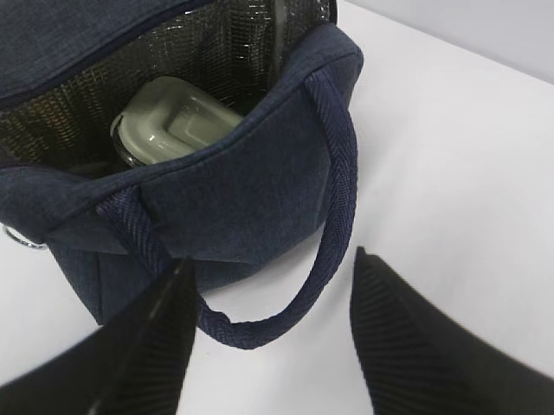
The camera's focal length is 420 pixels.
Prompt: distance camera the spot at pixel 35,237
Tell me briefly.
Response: Roughly 18.6cm from the viewpoint.

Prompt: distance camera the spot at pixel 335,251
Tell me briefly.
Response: Roughly 22.3cm from the viewpoint.

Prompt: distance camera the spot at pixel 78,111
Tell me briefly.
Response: Roughly 29.4cm from the viewpoint.

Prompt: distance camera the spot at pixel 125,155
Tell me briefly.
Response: Roughly 25.5cm from the viewpoint.

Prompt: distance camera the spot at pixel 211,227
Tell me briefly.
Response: Roughly 20.9cm from the viewpoint.

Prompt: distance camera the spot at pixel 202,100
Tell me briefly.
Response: Roughly 31.4cm from the viewpoint.

